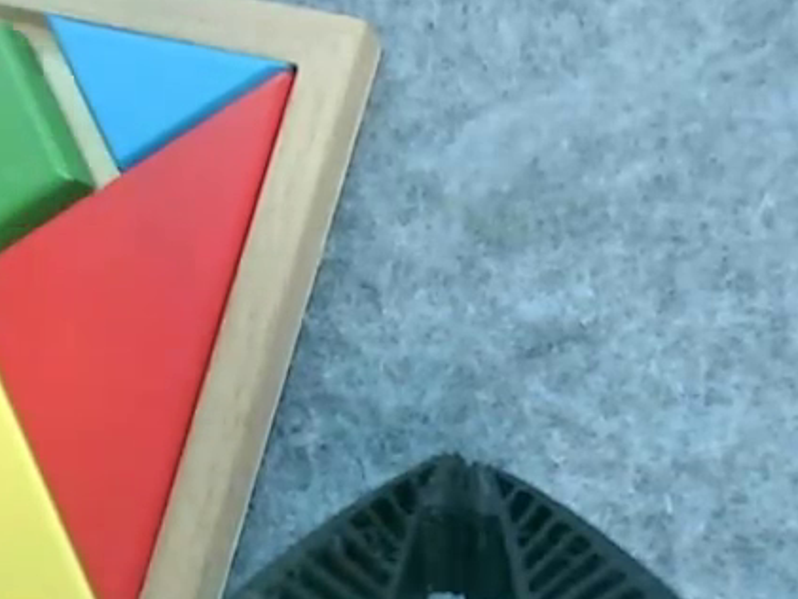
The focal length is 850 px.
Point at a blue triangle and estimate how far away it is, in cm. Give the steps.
Position in the image: (146, 86)
Endpoints: (145, 157), (169, 38)
Apparent span = sqrt((169 - 145)**2 + (157 - 38)**2) = 121 px
True span ~ 2.1 cm
Distance from the camera = focal length * true span / apparent span = 850 * 2.1 / 121 = 14.8 cm
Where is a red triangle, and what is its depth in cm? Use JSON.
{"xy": [101, 308], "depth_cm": 14.0}
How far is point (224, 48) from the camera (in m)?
0.14
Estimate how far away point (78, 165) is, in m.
0.15
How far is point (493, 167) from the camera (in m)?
0.14
